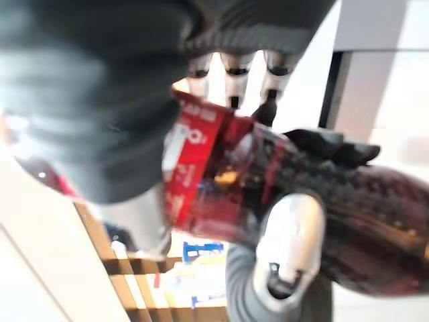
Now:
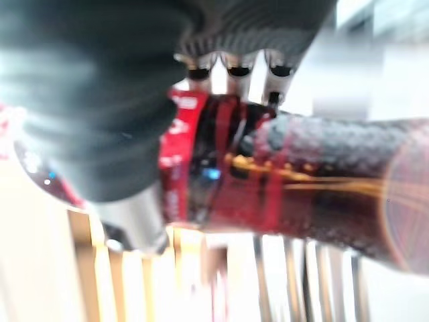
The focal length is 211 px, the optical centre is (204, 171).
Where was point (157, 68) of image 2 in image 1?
on the gripper
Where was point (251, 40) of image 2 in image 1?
on the gripper
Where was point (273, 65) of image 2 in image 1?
on the gripper
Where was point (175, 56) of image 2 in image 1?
on the gripper
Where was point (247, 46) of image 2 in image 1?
on the gripper
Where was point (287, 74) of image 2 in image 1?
on the gripper
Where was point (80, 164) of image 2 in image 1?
on the gripper
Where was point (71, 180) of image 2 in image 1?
on the gripper
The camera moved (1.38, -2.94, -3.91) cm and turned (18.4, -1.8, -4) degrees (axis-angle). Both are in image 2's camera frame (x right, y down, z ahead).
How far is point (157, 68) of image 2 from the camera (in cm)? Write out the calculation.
Same point in image 1: it moves with the camera, so can't triangulate
Depth ≈ 4.9 cm
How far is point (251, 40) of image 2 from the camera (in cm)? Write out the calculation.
Same point in image 1: it moves with the camera, so can't triangulate
Depth ≈ 7.3 cm
